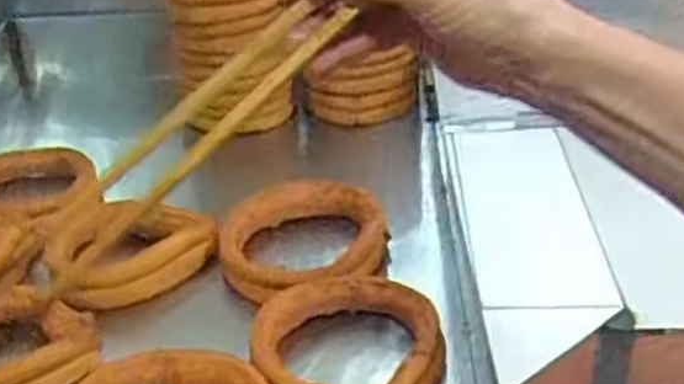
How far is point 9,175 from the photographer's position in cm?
111.8

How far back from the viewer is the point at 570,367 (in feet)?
3.142

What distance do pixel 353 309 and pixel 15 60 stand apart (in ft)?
2.966

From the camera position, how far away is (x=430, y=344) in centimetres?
75.8

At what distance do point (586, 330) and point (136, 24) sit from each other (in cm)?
85.6

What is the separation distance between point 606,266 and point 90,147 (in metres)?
0.868

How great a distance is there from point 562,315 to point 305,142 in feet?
1.668

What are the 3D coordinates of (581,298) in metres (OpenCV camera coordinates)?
(0.264, 0.118, 1.020)

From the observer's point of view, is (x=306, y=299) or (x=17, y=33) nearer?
(x=306, y=299)

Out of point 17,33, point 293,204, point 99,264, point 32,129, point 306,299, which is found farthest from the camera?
point 32,129

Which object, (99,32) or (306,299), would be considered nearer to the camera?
(306,299)

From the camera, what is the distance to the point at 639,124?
16.20 inches

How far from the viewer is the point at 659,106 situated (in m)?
0.414

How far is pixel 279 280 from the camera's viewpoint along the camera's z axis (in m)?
0.882

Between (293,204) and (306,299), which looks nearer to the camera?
(306,299)

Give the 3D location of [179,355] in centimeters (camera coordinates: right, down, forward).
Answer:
(-13.8, 13.9, 76.6)

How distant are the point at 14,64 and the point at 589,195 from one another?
98.3 cm

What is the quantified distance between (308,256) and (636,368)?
1.276ft

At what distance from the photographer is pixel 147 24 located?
1.470 meters

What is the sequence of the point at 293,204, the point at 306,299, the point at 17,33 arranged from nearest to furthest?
the point at 306,299 → the point at 293,204 → the point at 17,33

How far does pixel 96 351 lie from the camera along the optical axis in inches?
31.09

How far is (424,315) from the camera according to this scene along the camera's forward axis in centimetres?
78.7

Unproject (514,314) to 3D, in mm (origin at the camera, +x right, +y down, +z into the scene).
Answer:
(192, 137, 1023)
